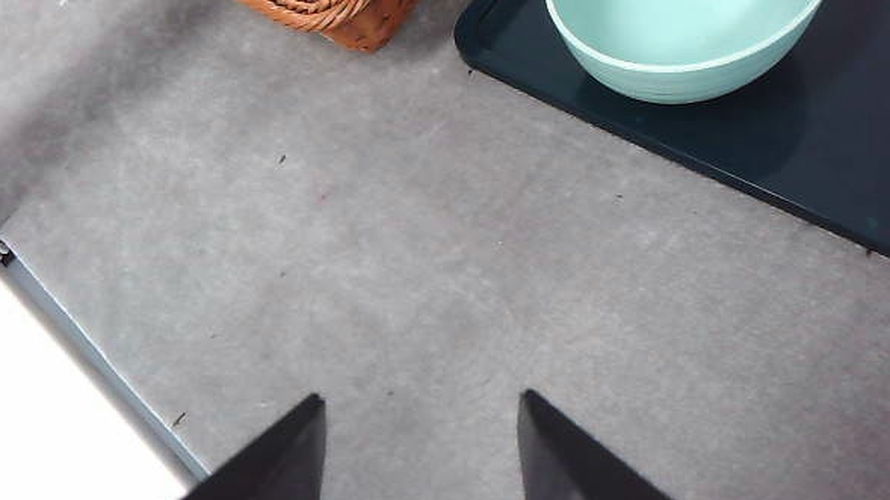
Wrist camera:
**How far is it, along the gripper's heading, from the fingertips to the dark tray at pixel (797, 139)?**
Close to 20 cm.

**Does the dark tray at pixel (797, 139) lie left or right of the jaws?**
It's right for the dark tray at pixel (797, 139).

